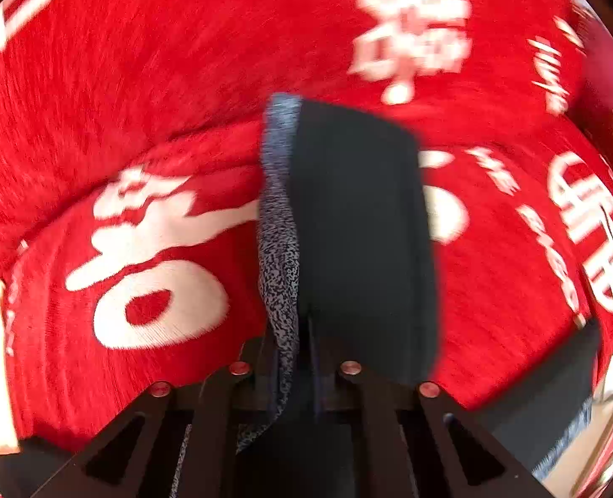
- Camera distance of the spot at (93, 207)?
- Estimated at 8 inches.
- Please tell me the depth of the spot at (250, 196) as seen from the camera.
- Somewhere near 7 inches.
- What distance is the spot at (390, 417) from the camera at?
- Around 2 inches.
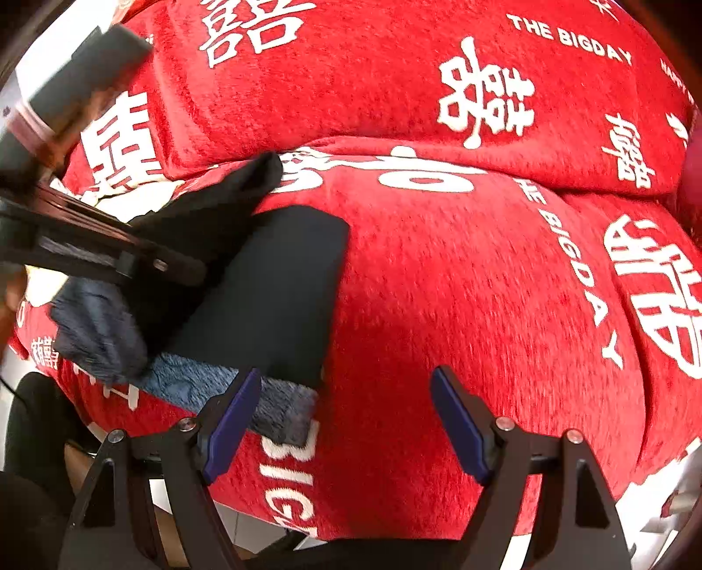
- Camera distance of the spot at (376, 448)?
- Estimated at 6 inches.
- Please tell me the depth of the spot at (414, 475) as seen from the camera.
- Somewhere near 5 inches.
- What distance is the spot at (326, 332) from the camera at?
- Around 7 inches.
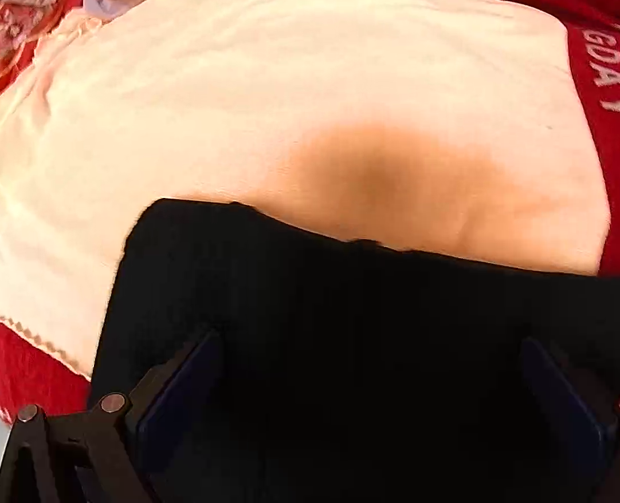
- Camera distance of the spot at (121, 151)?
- Estimated at 8 inches.
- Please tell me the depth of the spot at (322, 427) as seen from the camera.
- Somewhere near 4 inches.
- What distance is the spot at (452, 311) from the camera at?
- Around 4 inches.
